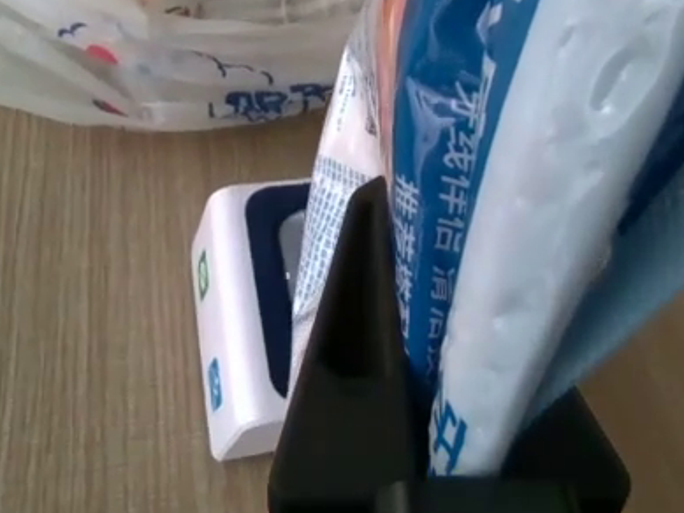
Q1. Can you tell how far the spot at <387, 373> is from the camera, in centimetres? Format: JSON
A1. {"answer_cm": 7.8}

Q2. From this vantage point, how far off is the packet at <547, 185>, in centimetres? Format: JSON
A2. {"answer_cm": 4.9}

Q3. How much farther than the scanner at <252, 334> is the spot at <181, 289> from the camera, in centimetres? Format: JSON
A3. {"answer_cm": 5.5}

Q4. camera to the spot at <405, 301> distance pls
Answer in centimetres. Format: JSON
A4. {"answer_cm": 7.9}

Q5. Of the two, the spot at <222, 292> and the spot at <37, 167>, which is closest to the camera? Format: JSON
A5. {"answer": "spot at <222, 292>"}

